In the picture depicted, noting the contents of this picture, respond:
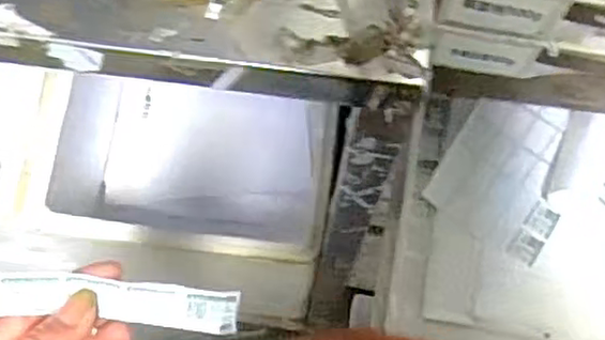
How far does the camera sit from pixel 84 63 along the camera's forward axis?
0.365 m

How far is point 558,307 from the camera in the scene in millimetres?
560

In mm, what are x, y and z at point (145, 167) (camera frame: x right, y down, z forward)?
(-209, -3, 968)

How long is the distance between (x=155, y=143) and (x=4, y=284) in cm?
66.1

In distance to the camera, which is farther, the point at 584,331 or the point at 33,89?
the point at 33,89

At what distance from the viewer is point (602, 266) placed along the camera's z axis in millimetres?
564

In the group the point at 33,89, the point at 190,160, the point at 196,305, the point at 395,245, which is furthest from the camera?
the point at 190,160

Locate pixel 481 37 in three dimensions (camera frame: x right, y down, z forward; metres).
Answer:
(0.119, -0.088, 0.482)

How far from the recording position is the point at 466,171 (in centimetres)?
58.6

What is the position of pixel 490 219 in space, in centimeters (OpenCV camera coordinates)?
(15.1, 4.0, 57.8)

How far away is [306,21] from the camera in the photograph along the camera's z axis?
0.357 metres

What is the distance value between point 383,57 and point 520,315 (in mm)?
295

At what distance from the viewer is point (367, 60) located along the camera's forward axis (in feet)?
1.153

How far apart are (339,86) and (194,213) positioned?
0.666m

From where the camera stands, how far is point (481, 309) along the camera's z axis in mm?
554

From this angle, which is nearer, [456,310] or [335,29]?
[335,29]

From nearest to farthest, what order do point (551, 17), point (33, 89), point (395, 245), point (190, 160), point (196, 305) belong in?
point (196, 305) → point (551, 17) → point (395, 245) → point (33, 89) → point (190, 160)

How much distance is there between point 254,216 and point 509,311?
527 millimetres

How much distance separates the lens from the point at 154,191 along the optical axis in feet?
3.160

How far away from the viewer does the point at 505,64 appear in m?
0.512

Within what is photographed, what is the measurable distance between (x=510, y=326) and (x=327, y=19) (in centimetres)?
31.3

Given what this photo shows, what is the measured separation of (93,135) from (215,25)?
66.8cm

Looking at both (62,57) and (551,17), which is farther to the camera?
(551,17)
